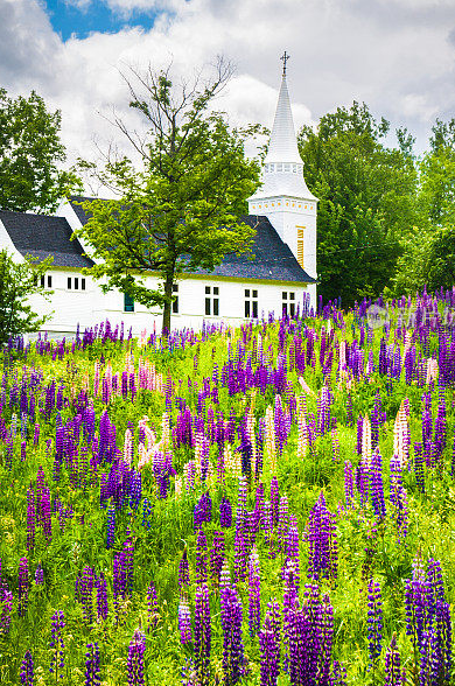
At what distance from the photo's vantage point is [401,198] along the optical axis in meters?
64.3

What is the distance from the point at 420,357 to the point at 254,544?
538 centimetres

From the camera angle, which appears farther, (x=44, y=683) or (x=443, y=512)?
(x=443, y=512)

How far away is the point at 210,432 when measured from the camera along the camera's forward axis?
26.3 feet

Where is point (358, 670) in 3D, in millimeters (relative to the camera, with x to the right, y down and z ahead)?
(686, 1706, 4186)

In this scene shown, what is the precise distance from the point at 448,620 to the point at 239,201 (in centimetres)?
2759

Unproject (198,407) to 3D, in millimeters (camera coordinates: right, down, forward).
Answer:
(-332, 752, 9272)

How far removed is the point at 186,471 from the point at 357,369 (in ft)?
11.0

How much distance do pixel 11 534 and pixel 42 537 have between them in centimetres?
31

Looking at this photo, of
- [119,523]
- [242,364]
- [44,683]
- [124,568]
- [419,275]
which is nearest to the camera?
[44,683]

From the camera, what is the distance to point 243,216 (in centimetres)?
5671

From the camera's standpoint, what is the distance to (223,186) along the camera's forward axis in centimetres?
2948

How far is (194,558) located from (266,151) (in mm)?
54146

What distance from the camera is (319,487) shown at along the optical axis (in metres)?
6.80

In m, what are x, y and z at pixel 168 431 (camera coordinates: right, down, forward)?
(-0.57, 0.85, 7.69)

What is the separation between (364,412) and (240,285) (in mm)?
41776

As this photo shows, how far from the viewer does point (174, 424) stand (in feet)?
29.0

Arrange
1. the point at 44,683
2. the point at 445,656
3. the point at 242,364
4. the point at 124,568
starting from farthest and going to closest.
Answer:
the point at 242,364 → the point at 124,568 → the point at 44,683 → the point at 445,656

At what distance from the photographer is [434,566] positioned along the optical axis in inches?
161

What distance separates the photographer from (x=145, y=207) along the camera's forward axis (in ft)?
96.3

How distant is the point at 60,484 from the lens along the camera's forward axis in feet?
25.1

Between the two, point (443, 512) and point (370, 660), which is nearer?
point (370, 660)

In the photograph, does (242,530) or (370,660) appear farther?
(242,530)
